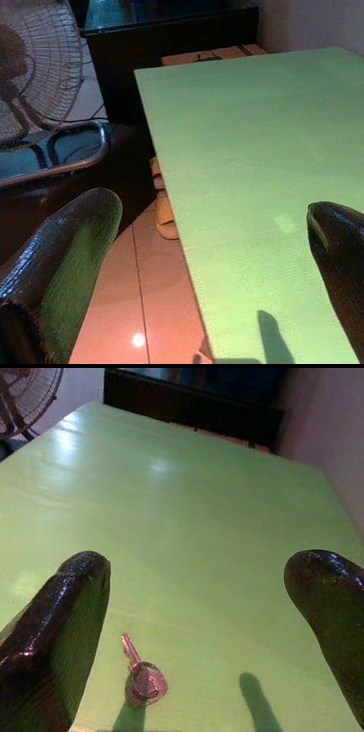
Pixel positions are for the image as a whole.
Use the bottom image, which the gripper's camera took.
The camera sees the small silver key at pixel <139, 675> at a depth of 19.6 cm.
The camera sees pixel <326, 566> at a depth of 8.6 cm.
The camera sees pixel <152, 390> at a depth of 85.2 cm.
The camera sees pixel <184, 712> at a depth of 18.4 cm.
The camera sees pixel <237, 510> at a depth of 37.6 cm.
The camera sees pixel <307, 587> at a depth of 9.2 cm.
